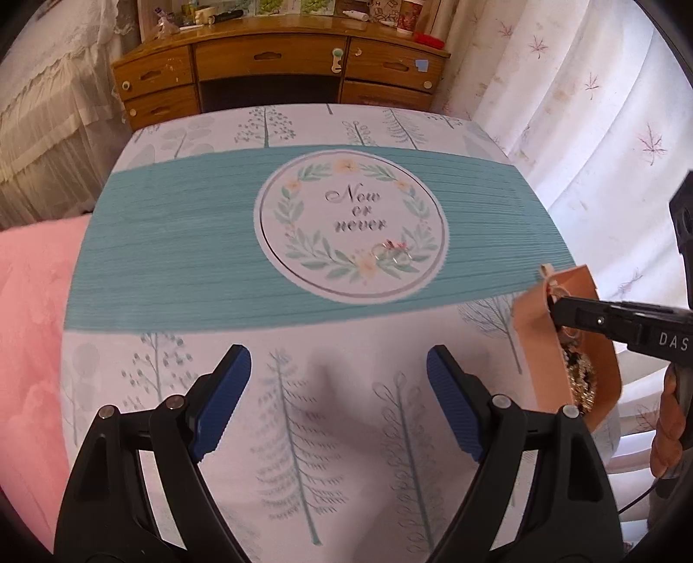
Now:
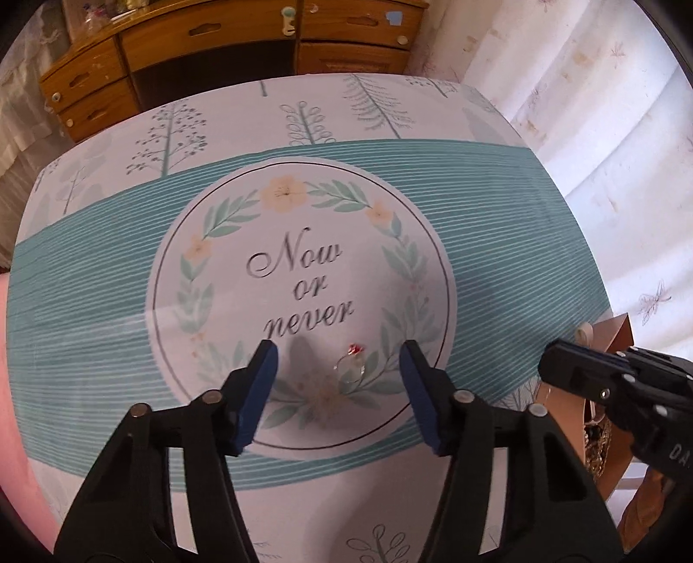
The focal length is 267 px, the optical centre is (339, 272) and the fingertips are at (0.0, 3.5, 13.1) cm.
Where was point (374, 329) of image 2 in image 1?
[398, 235]
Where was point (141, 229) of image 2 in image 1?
[249, 171]
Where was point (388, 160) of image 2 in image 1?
[409, 159]
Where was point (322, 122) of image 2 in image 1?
[368, 134]
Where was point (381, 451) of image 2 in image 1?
[400, 306]
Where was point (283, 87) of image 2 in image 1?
[343, 110]
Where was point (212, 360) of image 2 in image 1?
[298, 238]
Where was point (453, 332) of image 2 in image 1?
[446, 248]
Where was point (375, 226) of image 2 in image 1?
[399, 189]
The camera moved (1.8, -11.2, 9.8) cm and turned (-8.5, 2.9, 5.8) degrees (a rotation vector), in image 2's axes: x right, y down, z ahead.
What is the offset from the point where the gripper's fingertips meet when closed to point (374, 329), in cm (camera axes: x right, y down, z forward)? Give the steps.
Match in image 1: (398, 235)
Lens distortion: small
Without the rotation = (398, 235) rotated by (8.5, -2.9, -5.8) degrees = (380, 189)
Parallax in y = 189 − 329 = -140 px
Pixels from centre = 189 − 272 = -83 px
Depth = (focal length × move down − pixels from centre × move ahead) / parallax = (267 × (-11.2) − (-83) × 9.8) / (-140) = (-2990.4 − (-813.4)) / (-140) = -2177 / (-140) = 15.6 cm
Right of the camera = (x − centre x) × depth / focal length = (374 − 339) × 15.6 / 267 = 2.0 cm
Down from the camera = (y − centre y) × depth / focal length = (329 − 272) × 15.6 / 267 = 3.3 cm
Offset = (right, down, depth) − fingertips = (2.0, 3.3, 15.6) − (0.0, 3.5, 13.1) = (2.0, -0.2, 2.5) cm
If I closed now, would that point be between the fingertips? no
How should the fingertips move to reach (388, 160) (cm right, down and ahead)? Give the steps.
Match in image 1: (409, 159)
Lens distortion: too large to triangulate
Estimated depth ≈ 20.5 cm
Right of the camera ≈ 4.0 cm
Down from the camera ≈ -9.3 cm
Offset = (right, down, depth) − fingertips = (4.0, -9.3, 20.5) − (0.0, 3.5, 13.1) = (4.0, -12.8, 7.4) cm
If I closed now, would that point be between the fingertips? no
